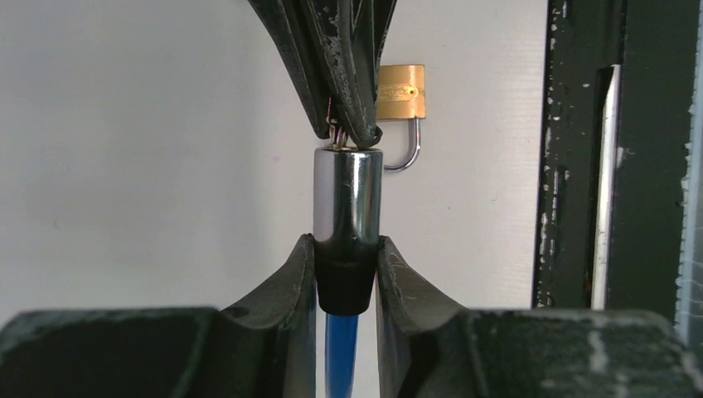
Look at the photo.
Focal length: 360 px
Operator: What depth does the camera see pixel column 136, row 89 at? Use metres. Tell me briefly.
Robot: Measured from the camera, pixel column 136, row 89 is 0.387 metres away.
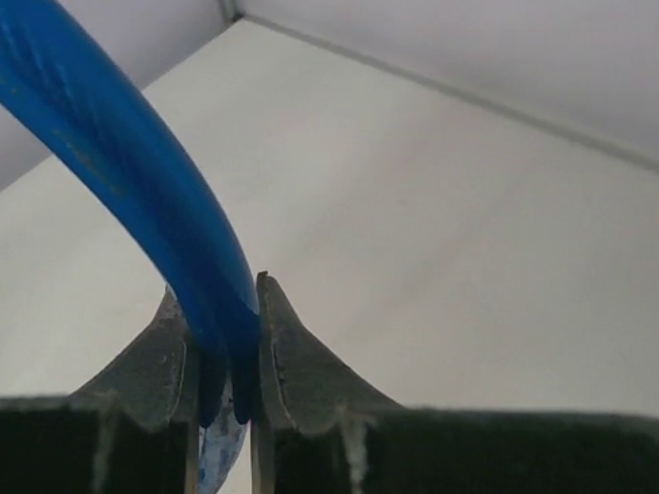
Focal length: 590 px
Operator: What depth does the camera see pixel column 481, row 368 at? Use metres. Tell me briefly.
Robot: Measured from the camera, pixel column 481, row 368 is 0.533 metres away.
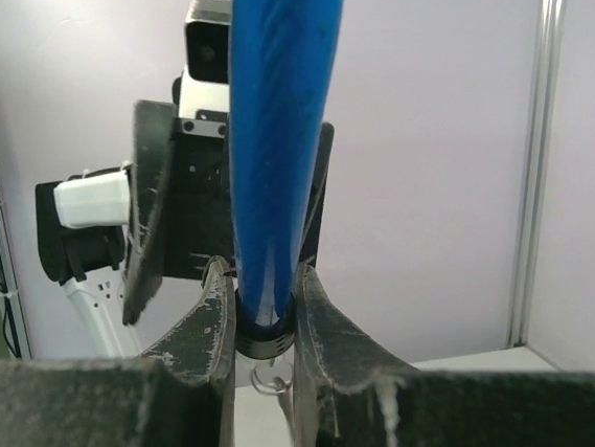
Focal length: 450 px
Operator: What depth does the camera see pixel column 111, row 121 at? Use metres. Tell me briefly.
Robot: Measured from the camera, pixel column 111, row 121 is 0.741 metres away.
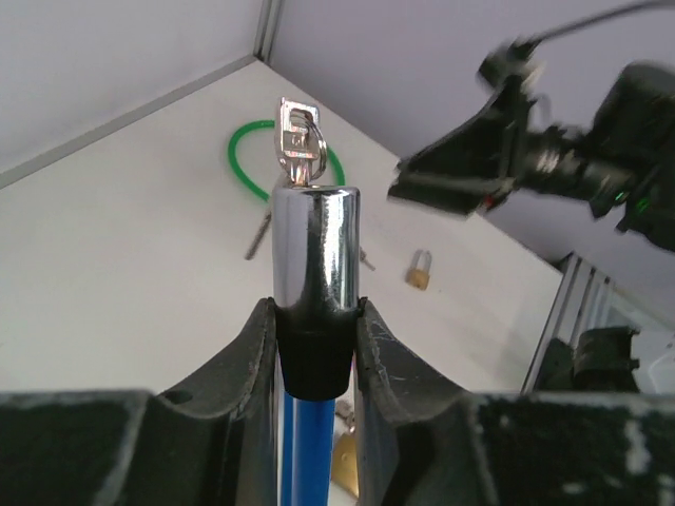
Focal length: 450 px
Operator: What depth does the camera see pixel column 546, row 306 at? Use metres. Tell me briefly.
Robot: Measured from the camera, pixel column 546, row 306 is 0.755 metres away.
